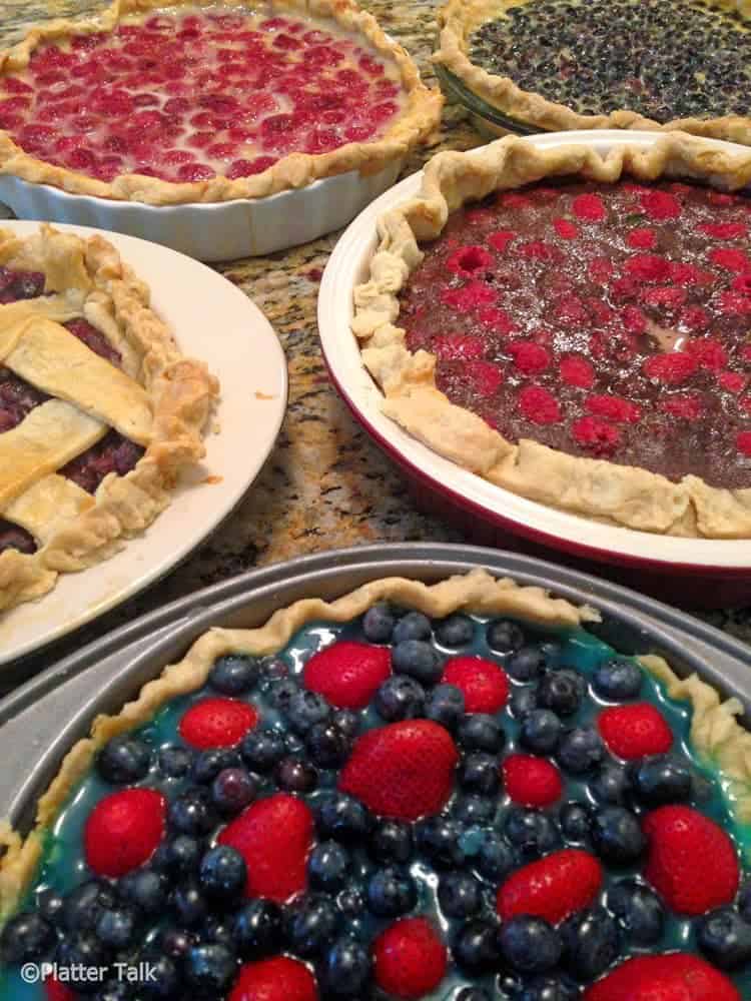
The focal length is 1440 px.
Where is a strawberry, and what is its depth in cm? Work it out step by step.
Position in the image: (403, 769)
Opposite edges: (339, 784), (458, 756)
Span in the image = sqrt((458 - 339)^2 + (784 - 756)^2) = 122 px
Real span: about 3.2 cm
Distance = focal length * real span / span in the image = 1440 * 3.2 / 122 = 37.8 cm
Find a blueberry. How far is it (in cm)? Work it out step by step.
Position in the image: (590, 942)
Opposite edges: (585, 979), (594, 907)
Span in the image = sqrt((594 - 585)^2 + (979 - 907)^2) = 73 px
Real span: about 1.8 cm
Distance = focal length * real span / span in the image = 1440 * 1.8 / 73 = 35.5 cm
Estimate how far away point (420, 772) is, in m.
0.379
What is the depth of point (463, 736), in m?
0.396
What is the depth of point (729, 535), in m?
0.455
